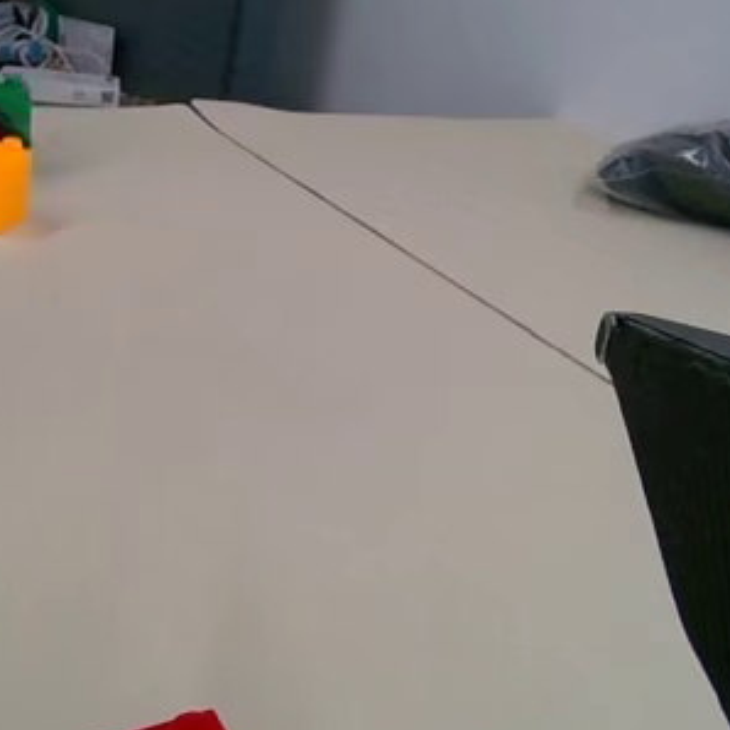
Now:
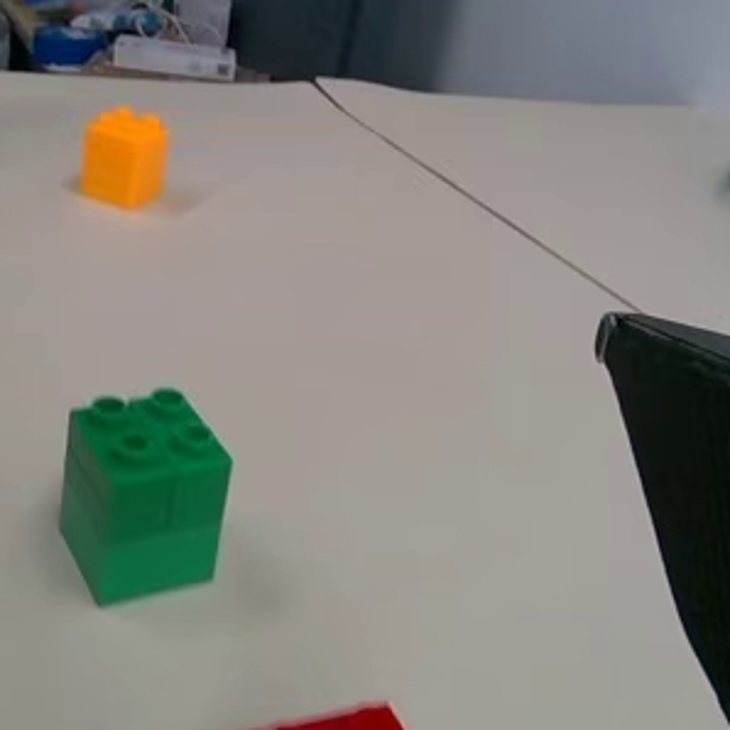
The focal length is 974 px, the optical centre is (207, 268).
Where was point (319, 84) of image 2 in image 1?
[195, 106]
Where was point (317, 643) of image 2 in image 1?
[164, 656]
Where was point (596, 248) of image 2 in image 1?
[459, 254]
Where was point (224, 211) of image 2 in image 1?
[91, 233]
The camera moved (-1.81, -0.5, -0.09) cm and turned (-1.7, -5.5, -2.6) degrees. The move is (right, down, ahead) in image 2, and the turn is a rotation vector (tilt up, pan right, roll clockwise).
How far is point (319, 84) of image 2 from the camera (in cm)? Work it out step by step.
Same point in image 1: (195, 106)
Lens distortion: small
Without the rotation = (195, 106) rotated by (1.7, 5.5, 2.6) degrees = (297, 77)
Disparity in x = 297 - 319 = -22 px
Pixels from centre = 297 - 207 = 90 px
Depth = (focal length · move right - pixels from centre · move ahead) / disparity = (974 · (-1.81) - 90 · (-0.09)) / (-22) = (-1762.94 - (-8.1)) / (-22) = -1754.84 / (-22) = 79.8 cm
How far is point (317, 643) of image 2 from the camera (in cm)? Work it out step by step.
Same point in image 1: (164, 656)
Lens distortion: small
Without the rotation = (164, 656) rotated by (1.7, 5.5, 2.6) degrees = (241, 623)
Disparity in x = 241 - 317 = -76 px
Pixels from centre = 241 - 207 = 34 px
Depth = (focal length · move right - pixels from centre · move ahead) / disparity = (974 · (-1.81) - 34 · (-0.09)) / (-76) = (-1762.94 - (-3.06)) / (-76) = -1759.88 / (-76) = 23.2 cm
